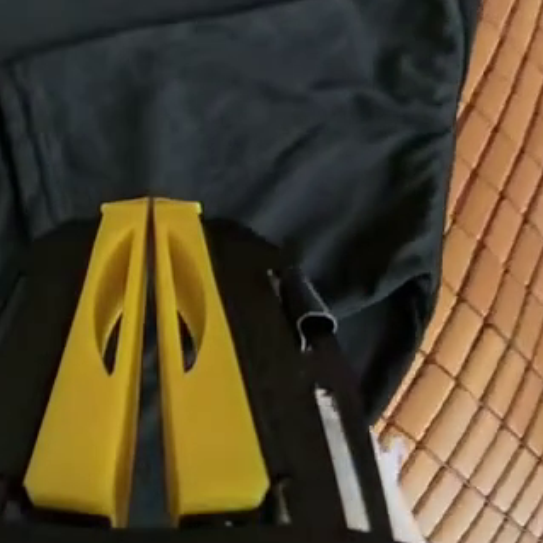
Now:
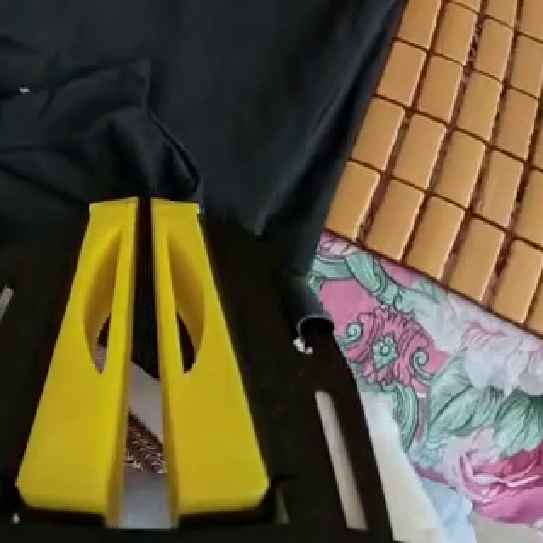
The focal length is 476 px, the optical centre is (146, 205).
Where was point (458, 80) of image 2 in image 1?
out of view
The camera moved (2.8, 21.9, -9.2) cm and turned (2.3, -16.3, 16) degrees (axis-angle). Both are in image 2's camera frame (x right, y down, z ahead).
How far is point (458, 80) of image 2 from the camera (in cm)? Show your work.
In image 1: out of view, so can't triangulate
Depth by eye ≈ 21.4 cm
